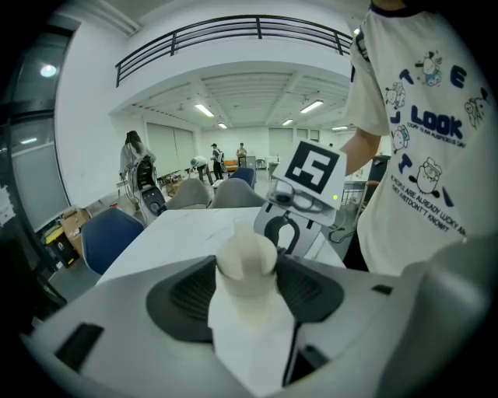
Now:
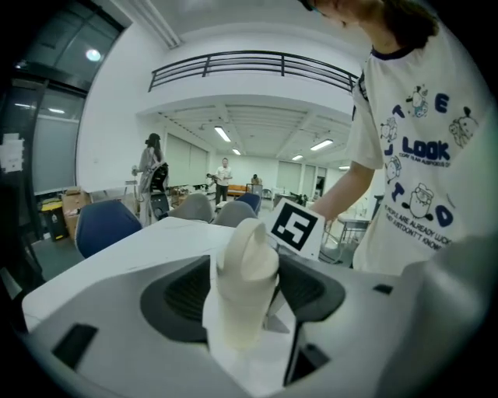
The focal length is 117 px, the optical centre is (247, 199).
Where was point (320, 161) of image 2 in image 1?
[312, 123]
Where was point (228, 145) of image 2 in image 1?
[212, 120]
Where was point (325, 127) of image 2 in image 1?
[314, 87]
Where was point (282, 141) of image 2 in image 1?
[269, 107]
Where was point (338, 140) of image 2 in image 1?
[329, 100]
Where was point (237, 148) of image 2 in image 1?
[222, 121]
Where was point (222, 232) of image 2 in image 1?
[222, 215]
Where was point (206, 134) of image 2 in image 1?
[187, 114]
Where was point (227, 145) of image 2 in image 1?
[211, 121]
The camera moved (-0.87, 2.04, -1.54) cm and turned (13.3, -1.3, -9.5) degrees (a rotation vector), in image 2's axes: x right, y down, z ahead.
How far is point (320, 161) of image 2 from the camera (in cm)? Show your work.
Match in image 1: (312, 123)
Lens distortion: too large to triangulate
Depth by eye ≈ 504.5 cm
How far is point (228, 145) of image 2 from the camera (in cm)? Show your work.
Match in image 1: (212, 120)
Lens distortion: too large to triangulate
Depth by eye ≈ 519.3 cm
